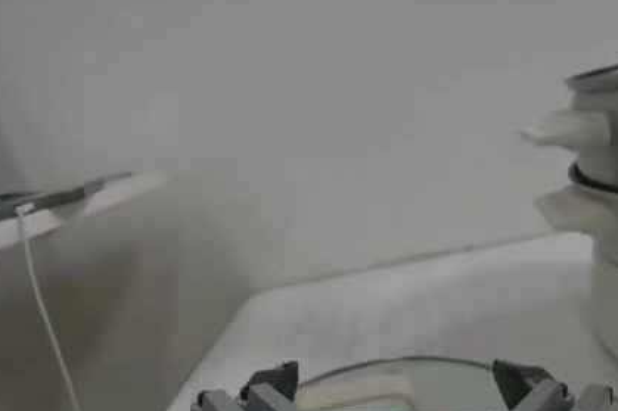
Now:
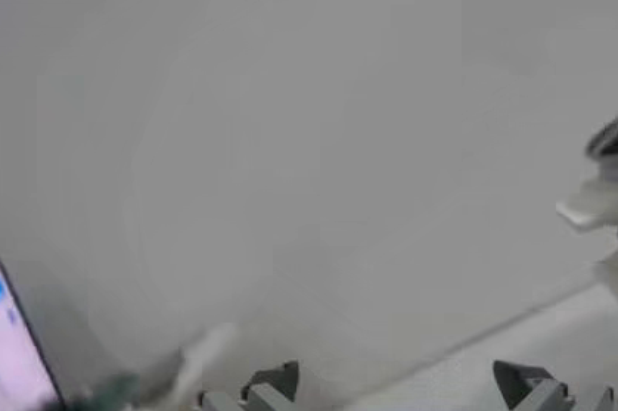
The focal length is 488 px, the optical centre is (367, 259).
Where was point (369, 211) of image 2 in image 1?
[335, 103]
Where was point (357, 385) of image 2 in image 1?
[274, 275]
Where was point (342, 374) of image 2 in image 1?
[262, 261]
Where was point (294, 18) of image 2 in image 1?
out of view
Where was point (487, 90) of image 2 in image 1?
[488, 16]
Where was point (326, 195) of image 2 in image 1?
[296, 72]
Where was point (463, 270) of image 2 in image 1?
[409, 191]
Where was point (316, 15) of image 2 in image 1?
out of view
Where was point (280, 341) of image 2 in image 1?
[209, 210]
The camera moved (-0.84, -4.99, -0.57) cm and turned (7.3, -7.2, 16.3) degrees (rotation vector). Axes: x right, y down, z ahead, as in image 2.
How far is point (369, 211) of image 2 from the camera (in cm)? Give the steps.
Match in image 1: (335, 103)
Lens distortion: small
Without the rotation = (335, 103) rotated by (-7.3, 7.2, -16.3) degrees = (363, 175)
Disparity in y = 175 - 211 = -36 px
Pixels from centre = 175 - 259 = -84 px
Depth = (focal length * move down - pixels from centre * move ahead) / disparity = (488 * (-4.99) - (-84) * (-0.57)) / (-36) = (-2435.12 - 47.88) / (-36) = -2483 / (-36) = 69.0 cm
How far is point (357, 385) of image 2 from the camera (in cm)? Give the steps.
Match in image 1: (274, 275)
Lens distortion: small
Without the rotation = (274, 275) rotated by (-7.3, 7.2, -16.3) degrees = (352, 353)
Disparity in y = 353 - 385 = -32 px
Pixels from centre = 353 - 259 = 94 px
Depth = (focal length * move down - pixels from centre * move ahead) / disparity = (488 * (-4.99) - 94 * (-0.57)) / (-32) = (-2435.12 - (-53.58)) / (-32) = -2381.54 / (-32) = 74.4 cm
